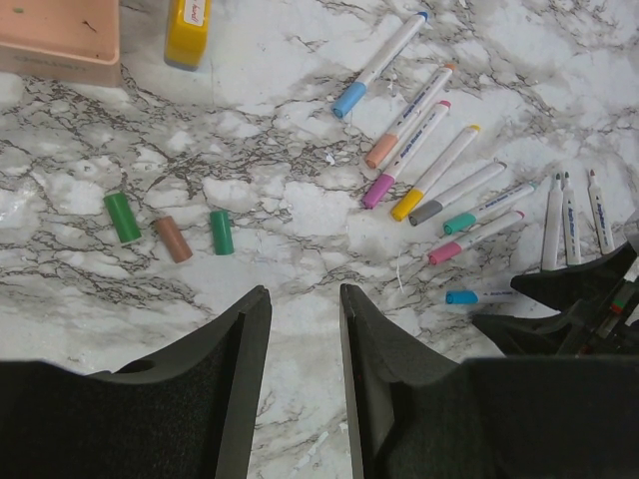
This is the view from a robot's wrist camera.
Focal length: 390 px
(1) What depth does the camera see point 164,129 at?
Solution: ~25.4 cm
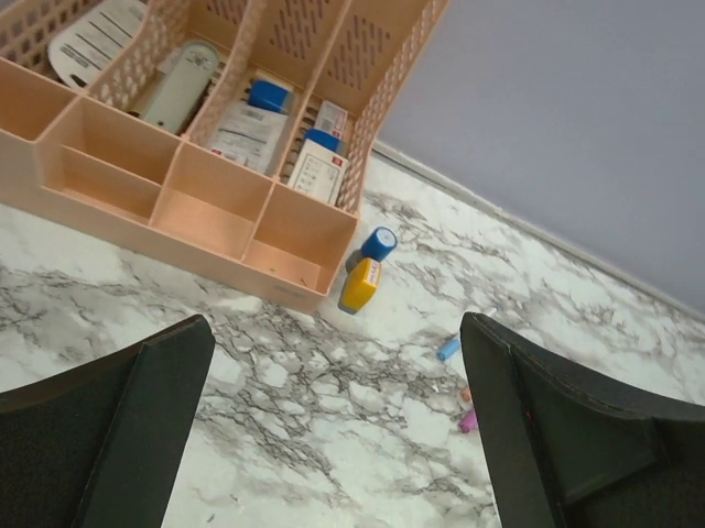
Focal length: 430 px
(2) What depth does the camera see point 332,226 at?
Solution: ~40.7 cm
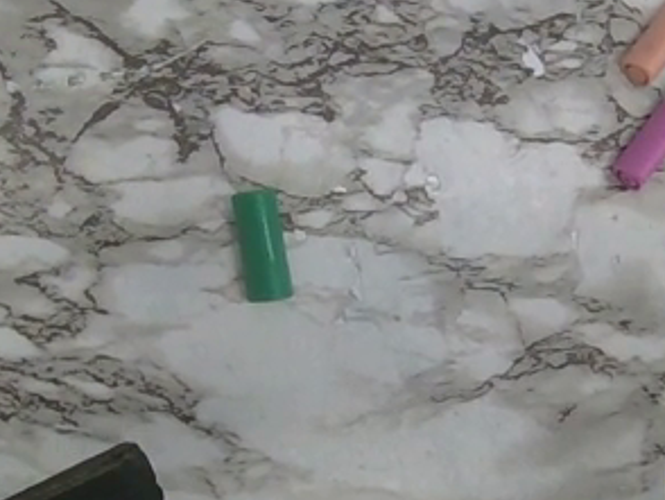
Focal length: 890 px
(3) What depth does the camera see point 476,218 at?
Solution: ~27.3 cm
